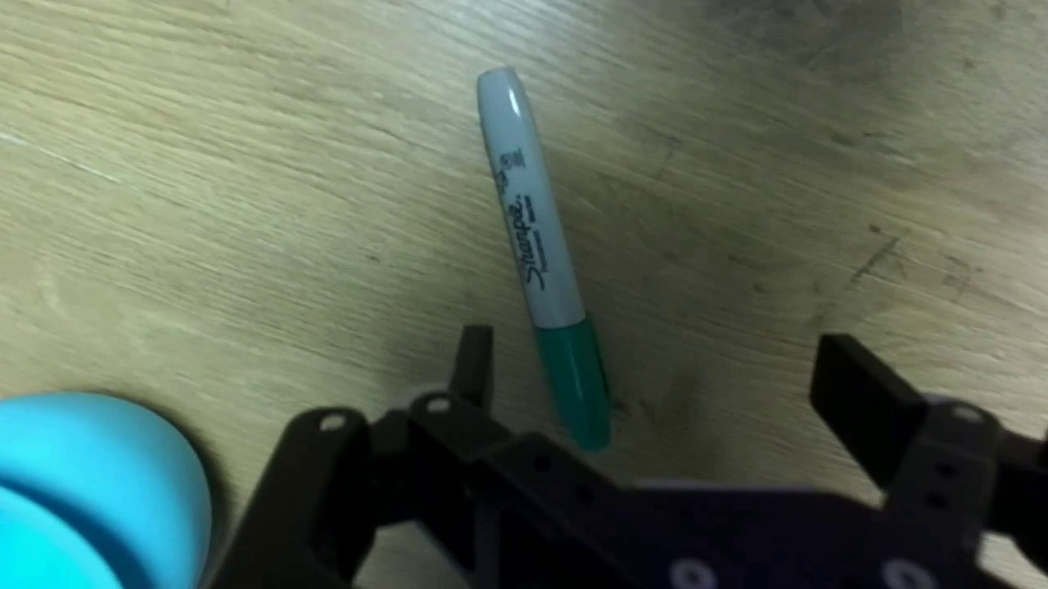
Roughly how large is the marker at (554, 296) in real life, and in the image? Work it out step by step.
Real size ≈ 14.1 cm
Edges: (493, 69), (596, 450)
Size in pixels = √((596 - 493)² + (450 - 69)²) = 395 px
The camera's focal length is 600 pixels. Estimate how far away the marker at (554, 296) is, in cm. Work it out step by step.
Distance from the camera = focal length × real size / size in pixels = 600 × 14.1 / 395 = 21.4 cm
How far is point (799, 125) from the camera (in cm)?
20.8
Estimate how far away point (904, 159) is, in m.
0.21
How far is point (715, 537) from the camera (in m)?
0.09
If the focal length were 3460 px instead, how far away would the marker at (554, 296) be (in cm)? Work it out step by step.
Distance from the camera = focal length × real size / size in pixels = 3460 × 14.1 / 395 = 123.5 cm
